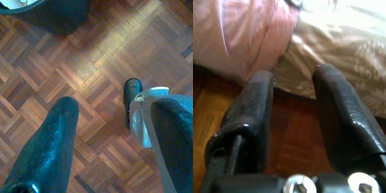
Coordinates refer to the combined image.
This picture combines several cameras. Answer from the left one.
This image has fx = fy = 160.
From the parquet floor @ (x=107, y=52), how far is point (x=0, y=42) (cm)?
Answer:
Approx. 44.7 centimetres
How long would a straight line from point (x=189, y=70) to point (x=165, y=109) be (cm)?
Answer:
Approx. 59.5 centimetres
How far off is point (x=157, y=43) from whoever took this picture (cm)?
Answer:
Approx. 58.8 centimetres
Let me know the depth of the parquet floor @ (x=107, y=52). (in cm)
Answer:
Approx. 61.6 centimetres
Point (x=1, y=41): how much farther than point (x=165, y=109) (cm)?
Answer:
Approx. 58.9 centimetres
In this picture, how far from the camera is point (x=57, y=91) (cm)?
Answer:
Approx. 66.1 centimetres
